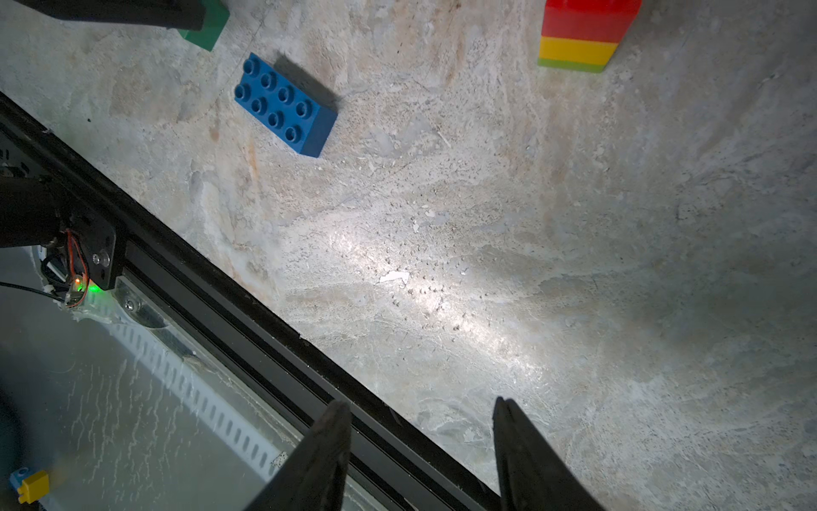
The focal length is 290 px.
> Which way, left or right in the image, would the lime green brick located at (x=563, y=64) be shoved if the blue brick located at (x=293, y=116) were pushed straight into it?
right
> Sorting the lime green brick located at (x=563, y=64) and the blue brick located at (x=293, y=116) by pixel x in descending order, which comes first, the lime green brick located at (x=563, y=64) or the blue brick located at (x=293, y=116)?
the lime green brick
